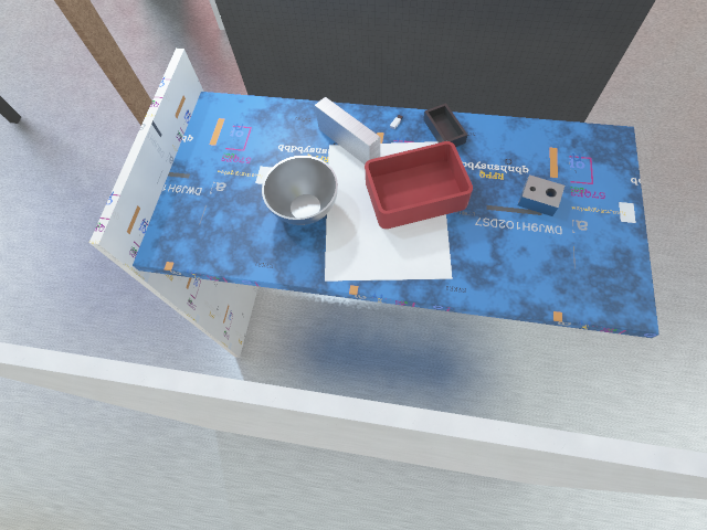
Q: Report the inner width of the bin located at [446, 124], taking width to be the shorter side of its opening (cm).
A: 4 centimeters
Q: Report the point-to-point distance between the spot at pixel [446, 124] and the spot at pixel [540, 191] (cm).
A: 28 centimeters
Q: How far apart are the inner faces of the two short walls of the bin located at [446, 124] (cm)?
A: 9 centimeters
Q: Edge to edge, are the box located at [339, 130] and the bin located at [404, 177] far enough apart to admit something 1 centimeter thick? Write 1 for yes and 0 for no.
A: 1
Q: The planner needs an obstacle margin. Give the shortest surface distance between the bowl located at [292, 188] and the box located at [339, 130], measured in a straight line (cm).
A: 9 centimeters
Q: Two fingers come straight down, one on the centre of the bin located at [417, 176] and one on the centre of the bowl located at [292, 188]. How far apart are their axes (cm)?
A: 25 centimeters
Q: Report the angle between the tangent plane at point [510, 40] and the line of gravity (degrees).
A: 0 degrees
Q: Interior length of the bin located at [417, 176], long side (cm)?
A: 19 centimeters
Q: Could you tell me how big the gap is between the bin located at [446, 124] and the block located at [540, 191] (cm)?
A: 17 centimeters
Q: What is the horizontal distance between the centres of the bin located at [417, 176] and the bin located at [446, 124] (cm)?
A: 19 centimeters
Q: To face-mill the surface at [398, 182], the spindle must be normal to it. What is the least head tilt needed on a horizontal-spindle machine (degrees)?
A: 90 degrees
